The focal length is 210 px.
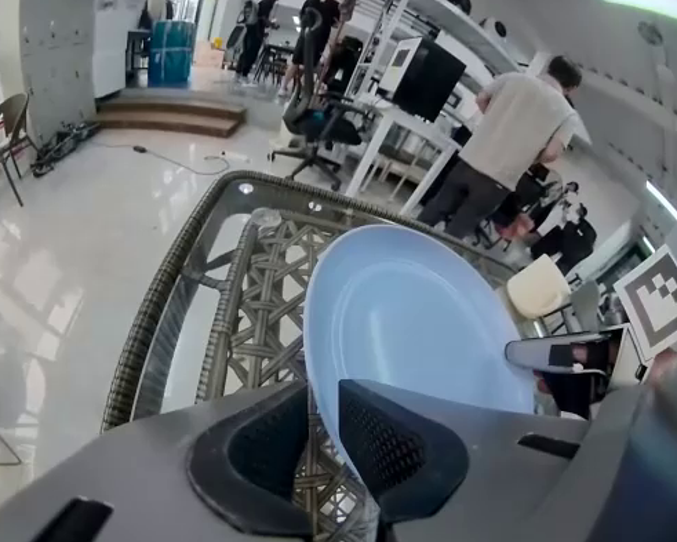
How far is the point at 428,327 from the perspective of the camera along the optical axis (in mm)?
168

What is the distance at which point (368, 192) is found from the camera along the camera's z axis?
183.7cm

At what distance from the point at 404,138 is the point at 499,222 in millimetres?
1404

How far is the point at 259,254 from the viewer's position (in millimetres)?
178

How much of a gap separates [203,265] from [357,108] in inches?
56.01

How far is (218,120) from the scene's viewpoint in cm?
158.9

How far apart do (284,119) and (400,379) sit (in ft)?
5.386

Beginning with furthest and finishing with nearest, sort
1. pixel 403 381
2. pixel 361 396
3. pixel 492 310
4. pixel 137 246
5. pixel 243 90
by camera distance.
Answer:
pixel 243 90, pixel 137 246, pixel 492 310, pixel 403 381, pixel 361 396

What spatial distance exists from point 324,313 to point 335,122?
4.701 ft

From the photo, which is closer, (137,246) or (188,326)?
(188,326)

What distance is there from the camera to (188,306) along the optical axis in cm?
12.4

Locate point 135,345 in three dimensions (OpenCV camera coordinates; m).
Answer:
(-0.120, 0.044, 0.088)

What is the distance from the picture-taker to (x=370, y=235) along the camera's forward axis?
163mm

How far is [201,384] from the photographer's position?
10.2 cm

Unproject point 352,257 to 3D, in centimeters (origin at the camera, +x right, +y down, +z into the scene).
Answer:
(1.0, -1.0, 15.7)

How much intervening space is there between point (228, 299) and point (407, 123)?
141.9 centimetres

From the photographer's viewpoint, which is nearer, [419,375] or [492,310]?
[419,375]

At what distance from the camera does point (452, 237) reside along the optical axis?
34.7cm

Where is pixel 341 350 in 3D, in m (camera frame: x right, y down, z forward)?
(0.002, 0.054, 0.135)

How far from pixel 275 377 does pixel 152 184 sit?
4.963ft

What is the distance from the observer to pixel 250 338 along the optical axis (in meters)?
0.133

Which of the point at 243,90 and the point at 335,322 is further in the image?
the point at 243,90

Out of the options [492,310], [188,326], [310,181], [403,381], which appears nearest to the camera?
[188,326]
